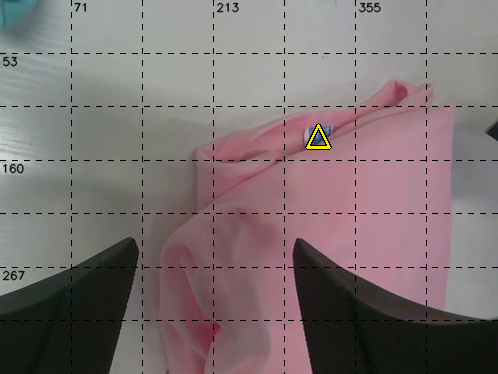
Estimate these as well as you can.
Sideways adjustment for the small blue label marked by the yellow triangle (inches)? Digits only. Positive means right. +2.7
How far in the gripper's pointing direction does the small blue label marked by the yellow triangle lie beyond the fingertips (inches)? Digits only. 4.0
